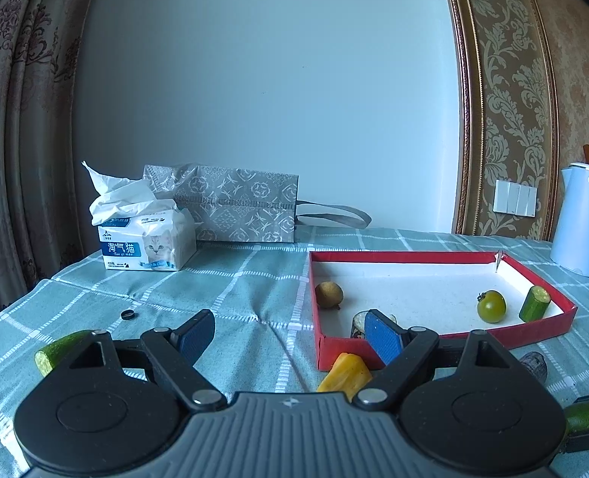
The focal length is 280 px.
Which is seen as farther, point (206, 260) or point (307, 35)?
point (307, 35)

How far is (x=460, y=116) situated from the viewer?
22.86 inches

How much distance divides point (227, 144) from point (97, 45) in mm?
701

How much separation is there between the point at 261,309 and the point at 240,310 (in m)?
0.022

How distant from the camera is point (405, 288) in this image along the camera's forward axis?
0.329 meters

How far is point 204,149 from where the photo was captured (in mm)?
754

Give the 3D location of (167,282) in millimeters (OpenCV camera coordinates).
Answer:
(-162, 54, 330)

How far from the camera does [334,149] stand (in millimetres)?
723

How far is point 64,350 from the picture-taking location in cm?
15.2

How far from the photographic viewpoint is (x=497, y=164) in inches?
23.78

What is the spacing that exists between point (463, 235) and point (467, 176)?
0.159m

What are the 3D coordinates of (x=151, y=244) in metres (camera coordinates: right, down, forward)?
(-0.194, 0.006, 0.349)

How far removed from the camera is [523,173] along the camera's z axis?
59.9cm

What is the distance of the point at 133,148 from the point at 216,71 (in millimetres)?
355

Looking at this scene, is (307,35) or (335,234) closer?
(335,234)

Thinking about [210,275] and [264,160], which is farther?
[264,160]

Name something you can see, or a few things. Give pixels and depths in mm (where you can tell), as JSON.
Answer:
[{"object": "green tomato", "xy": [491, 306], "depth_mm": 244}, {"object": "brown fruit", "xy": [329, 294], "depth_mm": 279}, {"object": "tissue pack", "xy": [146, 236], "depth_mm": 344}, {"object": "kettle", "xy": [576, 217]}, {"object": "grey bag", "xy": [237, 204], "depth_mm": 479}, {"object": "red tray", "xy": [464, 296], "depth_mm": 305}]

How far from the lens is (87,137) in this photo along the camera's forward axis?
29.77 inches
